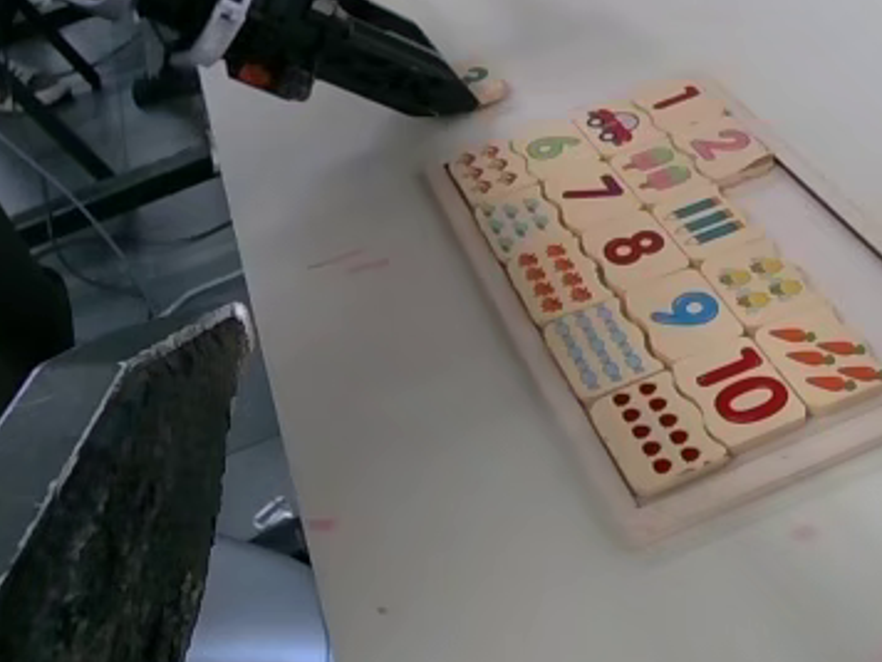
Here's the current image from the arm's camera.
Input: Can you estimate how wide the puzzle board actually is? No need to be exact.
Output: Roughly 120 millimeters.
